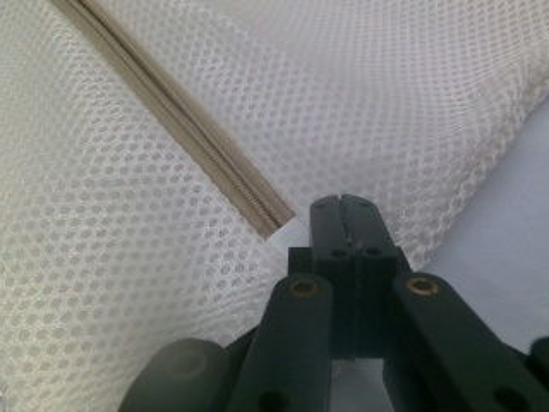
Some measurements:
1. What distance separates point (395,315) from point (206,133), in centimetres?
about 8.7 cm
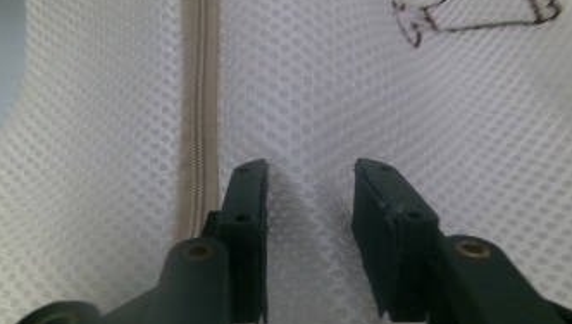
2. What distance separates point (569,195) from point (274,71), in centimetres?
about 10.1 cm
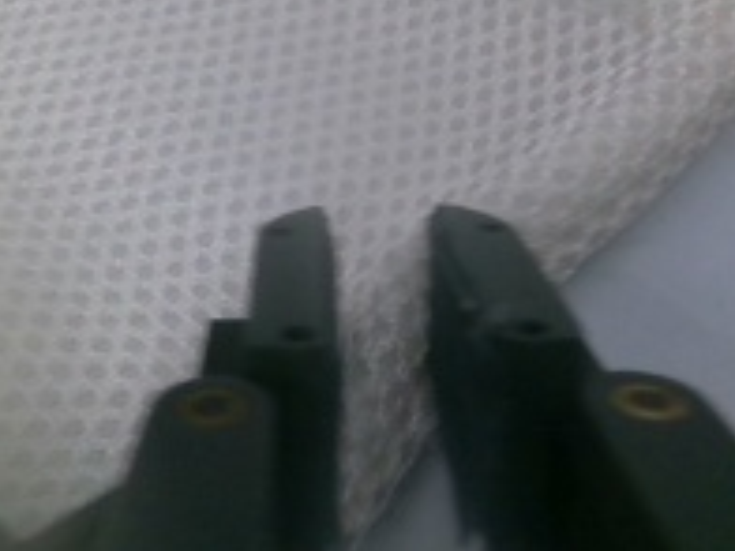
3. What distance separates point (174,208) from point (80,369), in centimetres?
about 3.1 cm
